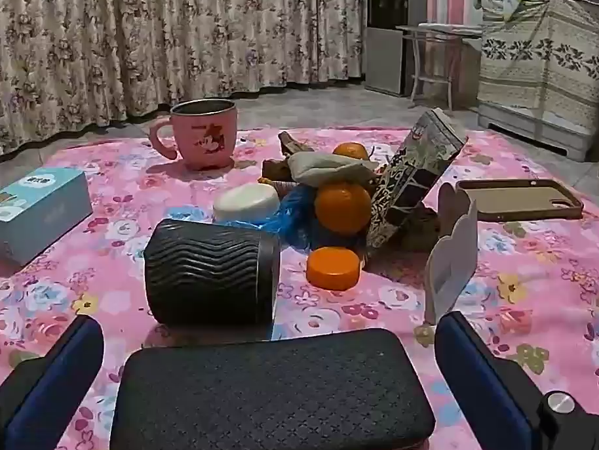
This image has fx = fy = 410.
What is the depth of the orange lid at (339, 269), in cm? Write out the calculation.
Real span ≈ 3.9 cm
Endpoints: (306, 267), (361, 271)
Apparent span = sqrt((361 - 306)^2 + (271 - 267)^2) = 55 px
Distance = focal length * real span / apparent span = 410 * 3.9 / 55 = 29.1 cm
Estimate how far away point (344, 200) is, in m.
0.30
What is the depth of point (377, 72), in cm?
292.6
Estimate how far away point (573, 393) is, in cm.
16.7
